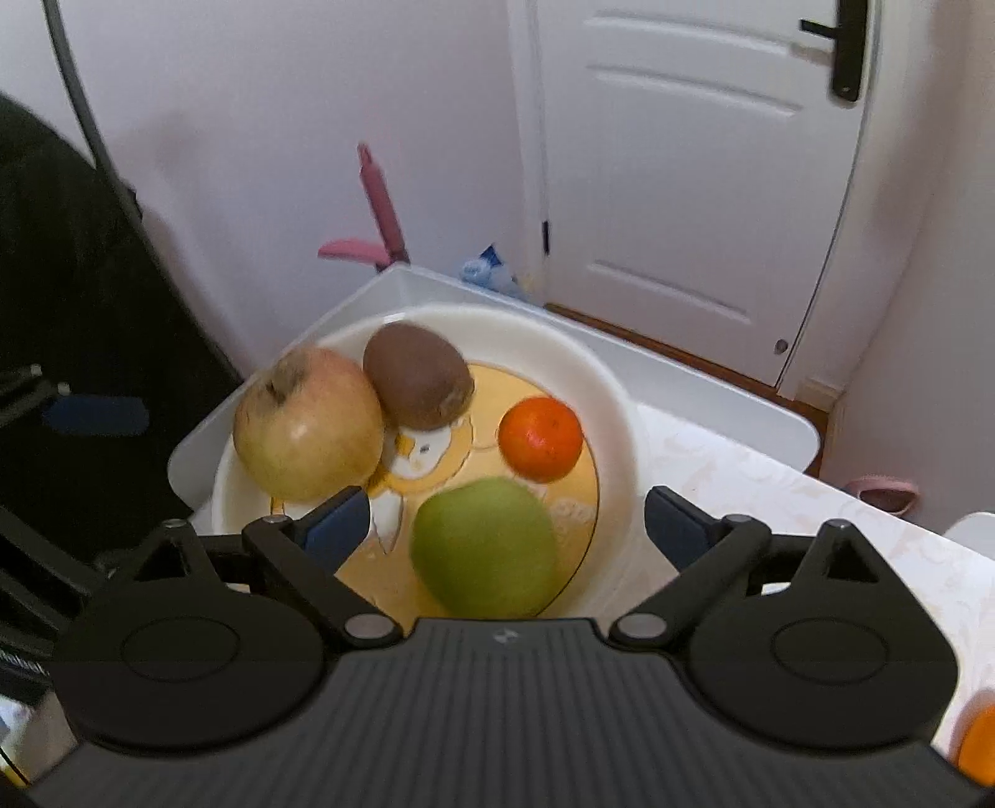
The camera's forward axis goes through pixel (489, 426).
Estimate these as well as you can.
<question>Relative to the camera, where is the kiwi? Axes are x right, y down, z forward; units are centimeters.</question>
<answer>-3.8, 0.0, 22.2</answer>
